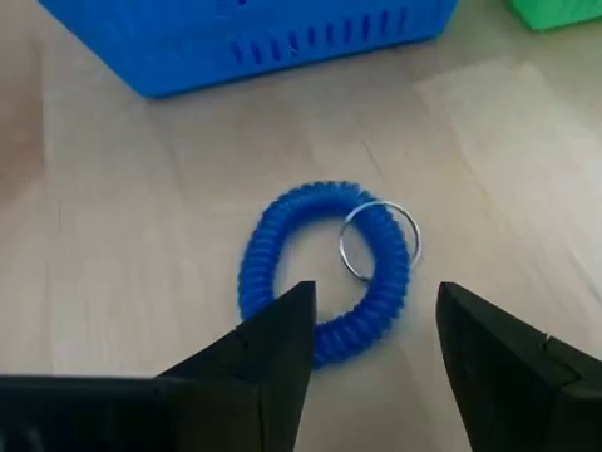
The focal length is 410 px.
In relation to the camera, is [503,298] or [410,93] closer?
[503,298]

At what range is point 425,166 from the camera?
5.36 inches

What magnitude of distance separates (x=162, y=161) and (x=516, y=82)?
13.6cm

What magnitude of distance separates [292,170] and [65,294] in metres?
0.081

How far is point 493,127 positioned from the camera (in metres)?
0.140

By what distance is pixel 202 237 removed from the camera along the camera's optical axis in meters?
0.133

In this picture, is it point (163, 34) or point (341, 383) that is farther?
point (163, 34)

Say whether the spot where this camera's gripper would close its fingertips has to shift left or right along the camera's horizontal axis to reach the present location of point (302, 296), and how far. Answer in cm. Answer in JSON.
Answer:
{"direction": "left", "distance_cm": 1.9}

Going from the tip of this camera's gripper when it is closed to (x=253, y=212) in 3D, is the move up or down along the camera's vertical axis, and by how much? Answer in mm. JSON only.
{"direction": "up", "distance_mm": 24}

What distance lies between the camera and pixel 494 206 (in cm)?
12.5

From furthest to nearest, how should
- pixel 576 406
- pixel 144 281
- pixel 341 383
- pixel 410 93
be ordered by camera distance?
pixel 410 93 > pixel 144 281 > pixel 341 383 > pixel 576 406

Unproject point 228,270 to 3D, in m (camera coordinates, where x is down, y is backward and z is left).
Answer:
(0.014, -0.127, 0.022)

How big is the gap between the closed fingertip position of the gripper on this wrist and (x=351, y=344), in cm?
1.3

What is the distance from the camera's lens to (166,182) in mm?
146

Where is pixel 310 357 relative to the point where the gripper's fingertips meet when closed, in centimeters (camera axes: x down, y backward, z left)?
(1.2, 1.0, 1.8)

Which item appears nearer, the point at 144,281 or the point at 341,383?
the point at 341,383

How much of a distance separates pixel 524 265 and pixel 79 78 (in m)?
0.187

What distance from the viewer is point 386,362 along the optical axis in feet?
0.353

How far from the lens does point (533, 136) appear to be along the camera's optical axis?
0.447ft

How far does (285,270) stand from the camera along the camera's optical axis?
12.5cm

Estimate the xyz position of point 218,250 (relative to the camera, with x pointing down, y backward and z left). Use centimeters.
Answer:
(0.8, -13.1, 2.5)

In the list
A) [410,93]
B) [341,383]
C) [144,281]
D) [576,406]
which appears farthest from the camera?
[410,93]

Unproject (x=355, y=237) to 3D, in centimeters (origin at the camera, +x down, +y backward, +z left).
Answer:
(0.4, -12.7, -1.7)

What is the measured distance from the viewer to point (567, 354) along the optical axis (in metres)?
0.063

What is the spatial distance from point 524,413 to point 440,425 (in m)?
0.042

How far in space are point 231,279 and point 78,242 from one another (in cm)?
5.4

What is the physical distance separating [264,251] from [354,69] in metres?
0.088
